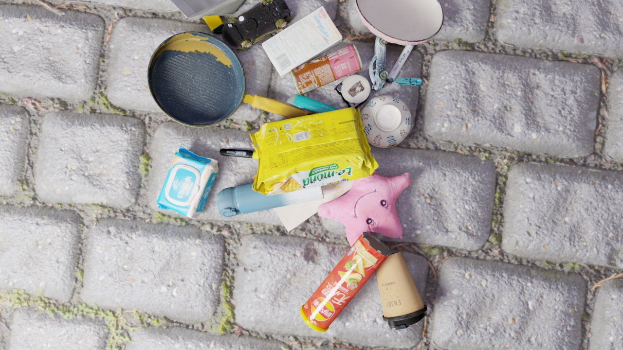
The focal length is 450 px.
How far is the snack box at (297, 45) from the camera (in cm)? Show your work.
Opposite edges: (270, 61), (333, 22)
Physical size across the line of sight: about 15.9 cm
Size in the image = sqrt((333 - 270)^2 + (61 - 22)^2) = 74 px
Distance = focal length * physical size / size in the image = 450 * 15.9 / 74 = 96.7 cm
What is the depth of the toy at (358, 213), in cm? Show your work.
Opposite edges: (318, 213), (409, 175)
Physical size across the line of sight: about 20.6 cm
Size in the image = sqrt((409 - 318)^2 + (213 - 175)^2) = 99 px
Distance = focal length * physical size / size in the image = 450 * 20.6 / 99 = 93.6 cm
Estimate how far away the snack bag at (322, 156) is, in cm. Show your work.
Opposite edges: (252, 184), (377, 162)
Physical size across the line of sight: about 25.5 cm
Size in the image = sqrt((377 - 252)^2 + (184 - 162)^2) = 127 px
Distance = focal length * physical size / size in the image = 450 * 25.5 / 127 = 90.4 cm
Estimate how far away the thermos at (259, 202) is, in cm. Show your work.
Opposite edges: (217, 207), (321, 187)
Physical size across the line of sight: about 22.0 cm
Size in the image = sqrt((321 - 217)^2 + (207 - 187)^2) = 106 px
Distance = focal length * physical size / size in the image = 450 * 22.0 / 106 = 93.4 cm
